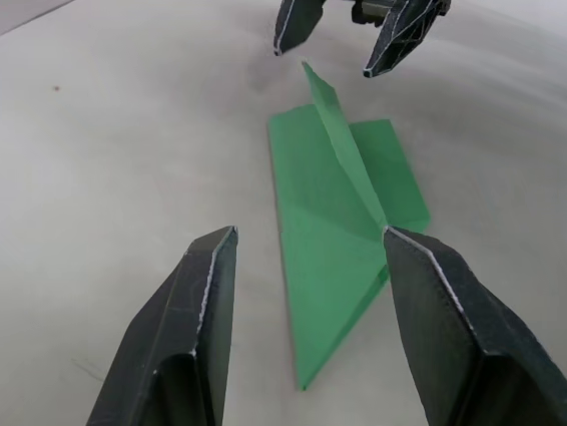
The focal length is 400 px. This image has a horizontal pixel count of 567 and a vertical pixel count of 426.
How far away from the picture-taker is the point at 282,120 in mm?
236

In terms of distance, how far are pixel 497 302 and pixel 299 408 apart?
0.304 ft

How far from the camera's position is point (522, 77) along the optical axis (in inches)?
12.71

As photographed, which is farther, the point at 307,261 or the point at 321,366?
the point at 307,261

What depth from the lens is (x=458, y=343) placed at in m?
0.06

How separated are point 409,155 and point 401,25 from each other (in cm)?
7.4

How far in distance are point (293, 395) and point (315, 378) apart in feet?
0.03

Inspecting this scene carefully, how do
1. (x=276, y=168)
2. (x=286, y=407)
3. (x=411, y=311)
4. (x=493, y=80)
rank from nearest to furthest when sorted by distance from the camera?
1. (x=411, y=311)
2. (x=286, y=407)
3. (x=276, y=168)
4. (x=493, y=80)

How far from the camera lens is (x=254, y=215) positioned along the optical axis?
19.1 cm

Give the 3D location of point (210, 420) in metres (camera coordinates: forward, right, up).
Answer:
(0.064, -0.012, -0.034)

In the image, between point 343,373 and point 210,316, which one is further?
point 343,373

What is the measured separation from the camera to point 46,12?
28.9 cm

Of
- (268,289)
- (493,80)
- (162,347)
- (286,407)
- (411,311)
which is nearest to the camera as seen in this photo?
(162,347)

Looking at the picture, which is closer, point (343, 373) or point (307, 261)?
point (343, 373)

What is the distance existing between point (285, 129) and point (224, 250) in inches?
6.36

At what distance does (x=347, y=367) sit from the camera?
5.78 inches

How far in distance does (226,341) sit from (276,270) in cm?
9.2

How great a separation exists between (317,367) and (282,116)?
0.15 meters

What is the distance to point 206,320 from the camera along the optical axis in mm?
62

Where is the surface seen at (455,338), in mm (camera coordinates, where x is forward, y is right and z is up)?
(63, 28, -20)

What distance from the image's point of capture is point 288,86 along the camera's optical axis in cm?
26.0

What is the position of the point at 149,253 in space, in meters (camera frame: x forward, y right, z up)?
(0.169, -0.058, -0.017)

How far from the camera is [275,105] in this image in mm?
246
